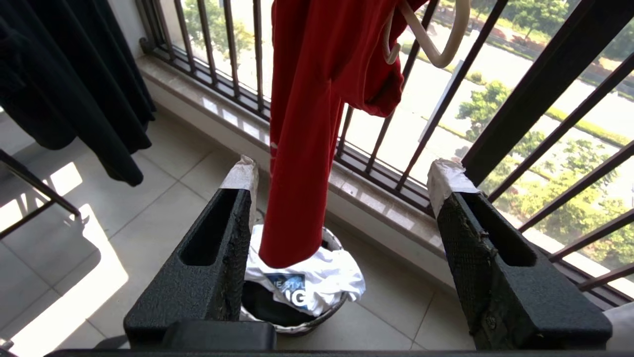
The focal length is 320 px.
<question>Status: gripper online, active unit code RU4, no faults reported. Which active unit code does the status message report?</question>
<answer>The active unit code is RU4.</answer>
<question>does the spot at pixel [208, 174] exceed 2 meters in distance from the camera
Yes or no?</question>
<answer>No.</answer>
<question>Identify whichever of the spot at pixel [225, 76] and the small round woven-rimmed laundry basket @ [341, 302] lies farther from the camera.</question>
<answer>spot at pixel [225, 76]</answer>
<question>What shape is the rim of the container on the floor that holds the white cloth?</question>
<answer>Its rim is round.</answer>
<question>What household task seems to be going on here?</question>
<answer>Handling laundry</answer>
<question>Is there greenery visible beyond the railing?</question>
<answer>Yes, there is.</answer>
